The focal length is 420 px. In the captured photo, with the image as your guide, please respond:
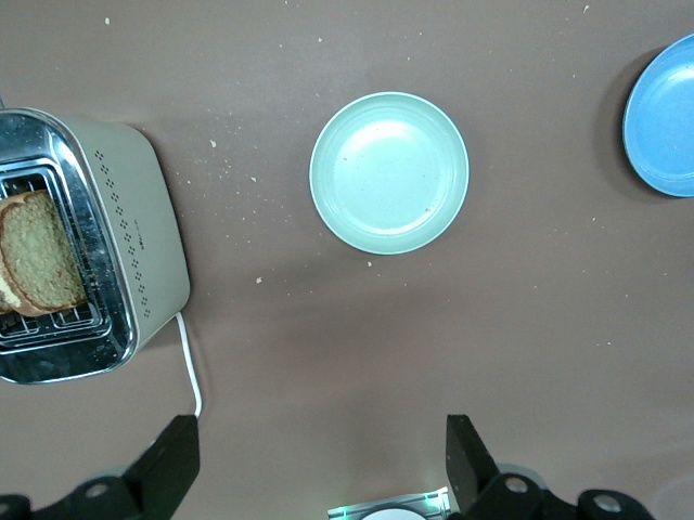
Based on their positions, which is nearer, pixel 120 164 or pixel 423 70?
pixel 120 164

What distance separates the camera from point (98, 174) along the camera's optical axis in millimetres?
380

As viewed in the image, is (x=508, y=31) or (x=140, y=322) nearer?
(x=140, y=322)

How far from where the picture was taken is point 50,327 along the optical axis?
1.285 feet

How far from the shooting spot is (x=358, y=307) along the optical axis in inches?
23.23

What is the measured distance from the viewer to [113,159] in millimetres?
411

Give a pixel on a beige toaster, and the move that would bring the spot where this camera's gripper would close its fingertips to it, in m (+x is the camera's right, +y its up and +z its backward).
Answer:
(135, 217), offset (-0.212, 0.111, -0.266)

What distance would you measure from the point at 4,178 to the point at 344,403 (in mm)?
484

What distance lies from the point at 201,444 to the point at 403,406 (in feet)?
1.026

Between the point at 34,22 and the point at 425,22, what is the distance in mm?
461

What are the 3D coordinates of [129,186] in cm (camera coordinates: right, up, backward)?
(-22.8, 8.0, -43.0)

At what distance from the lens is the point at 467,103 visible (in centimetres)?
53.0

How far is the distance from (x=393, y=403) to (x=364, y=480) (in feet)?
0.470

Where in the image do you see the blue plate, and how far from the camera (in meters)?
(664, 120), 0.533 meters

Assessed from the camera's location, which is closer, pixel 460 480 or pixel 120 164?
pixel 460 480

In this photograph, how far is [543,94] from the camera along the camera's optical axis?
20.89 inches

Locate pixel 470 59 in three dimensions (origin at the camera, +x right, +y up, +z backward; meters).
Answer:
(0.148, 0.255, -0.517)

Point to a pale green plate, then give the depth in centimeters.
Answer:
(389, 173), 54.3 centimeters

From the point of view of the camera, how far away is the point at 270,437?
2.084 feet

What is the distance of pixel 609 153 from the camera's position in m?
0.550
